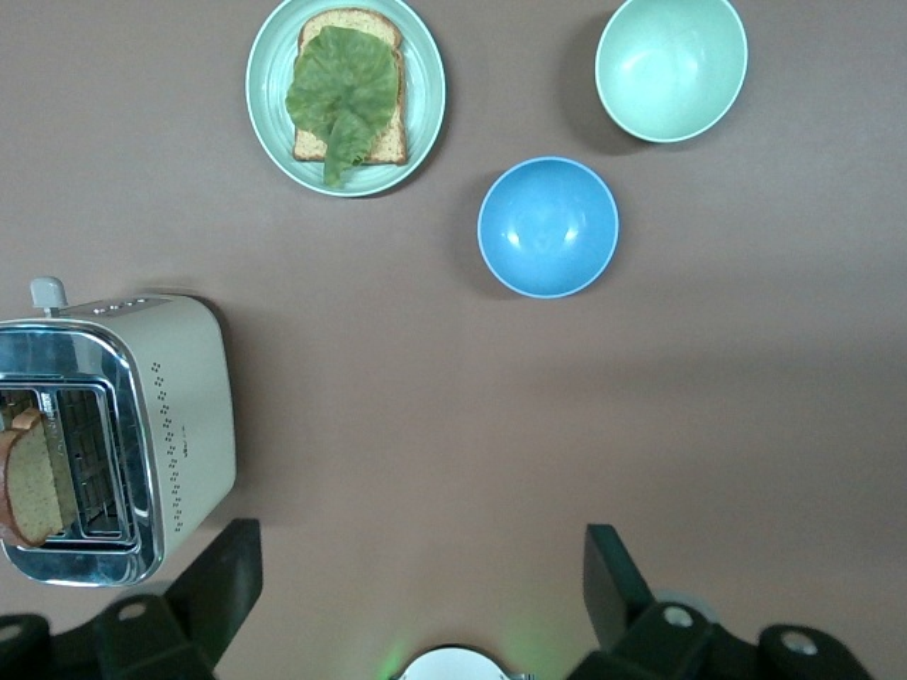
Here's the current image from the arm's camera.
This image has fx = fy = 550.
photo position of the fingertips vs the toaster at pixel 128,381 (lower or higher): lower
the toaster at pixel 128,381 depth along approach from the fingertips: 12 inches
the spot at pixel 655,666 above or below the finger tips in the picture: below
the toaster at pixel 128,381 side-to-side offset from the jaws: left: 10 inches
